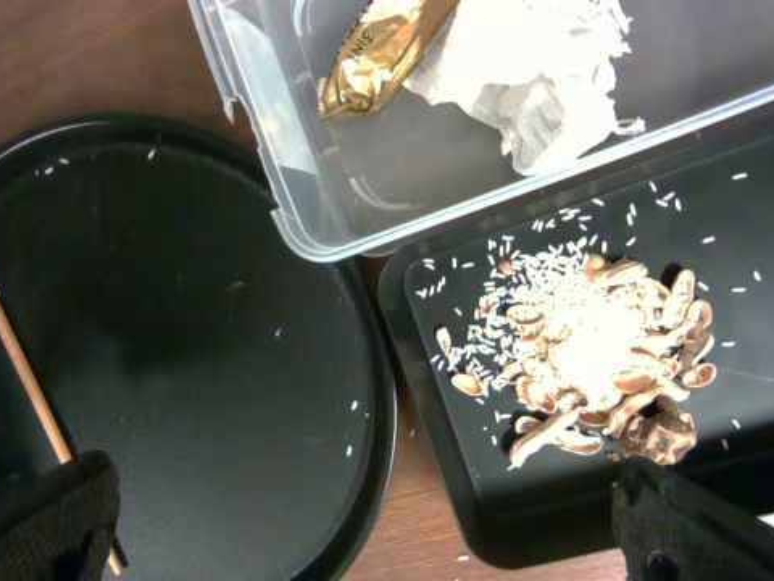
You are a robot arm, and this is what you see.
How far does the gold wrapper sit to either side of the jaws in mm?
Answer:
17 to the right
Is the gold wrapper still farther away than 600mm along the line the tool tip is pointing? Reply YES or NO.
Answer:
NO
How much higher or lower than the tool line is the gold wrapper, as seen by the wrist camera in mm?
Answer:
84 up
